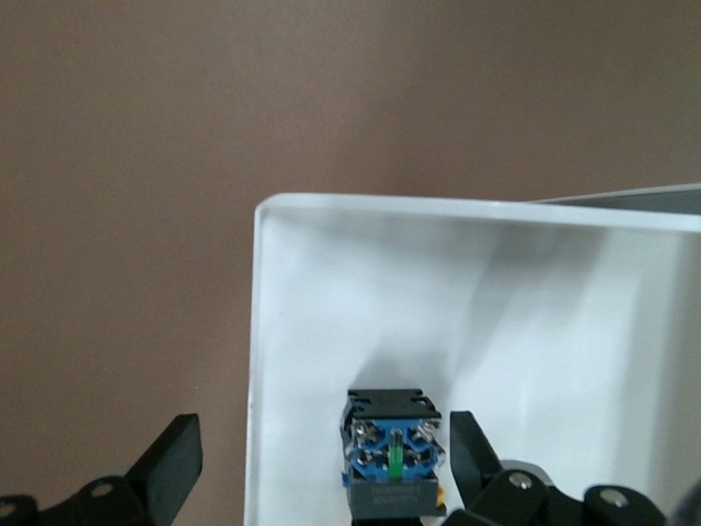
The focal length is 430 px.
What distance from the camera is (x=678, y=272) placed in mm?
184

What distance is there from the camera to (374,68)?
1.201 feet

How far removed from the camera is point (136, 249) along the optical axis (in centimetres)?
35.4

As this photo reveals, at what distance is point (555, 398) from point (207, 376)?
0.287 meters

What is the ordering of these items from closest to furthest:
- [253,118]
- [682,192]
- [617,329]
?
1. [682,192]
2. [617,329]
3. [253,118]

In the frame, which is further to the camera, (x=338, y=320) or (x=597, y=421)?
(x=597, y=421)

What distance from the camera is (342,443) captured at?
17.9 centimetres

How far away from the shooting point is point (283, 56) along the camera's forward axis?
1.166 ft

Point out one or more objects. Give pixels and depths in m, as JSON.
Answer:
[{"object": "pulled-out drawer", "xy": [329, 285], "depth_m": 0.165}, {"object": "button", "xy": [392, 466], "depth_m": 0.154}]

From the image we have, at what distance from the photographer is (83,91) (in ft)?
1.108

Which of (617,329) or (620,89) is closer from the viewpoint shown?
(617,329)

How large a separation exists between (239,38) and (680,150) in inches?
16.89

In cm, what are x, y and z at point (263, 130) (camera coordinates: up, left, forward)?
(11.4, 7.6, 35.9)

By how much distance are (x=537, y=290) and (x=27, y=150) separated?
15.24 inches

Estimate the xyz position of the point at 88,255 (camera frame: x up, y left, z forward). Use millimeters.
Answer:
(7, 220, 349)

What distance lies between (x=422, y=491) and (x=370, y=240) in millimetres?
95

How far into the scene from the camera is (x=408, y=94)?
37.2cm

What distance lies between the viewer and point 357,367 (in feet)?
0.570
